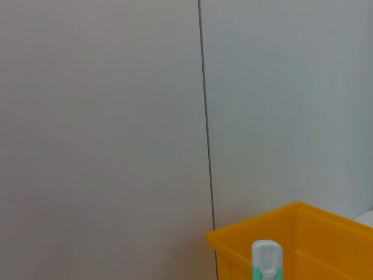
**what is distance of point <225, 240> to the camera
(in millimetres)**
379 millimetres

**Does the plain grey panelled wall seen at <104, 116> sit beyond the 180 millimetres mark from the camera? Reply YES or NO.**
YES

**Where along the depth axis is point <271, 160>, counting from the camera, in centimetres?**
48.8 centimetres

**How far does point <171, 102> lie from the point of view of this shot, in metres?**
0.379 metres

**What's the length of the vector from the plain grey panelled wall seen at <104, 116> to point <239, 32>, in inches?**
7.7 inches

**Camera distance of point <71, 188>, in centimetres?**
32.8 centimetres

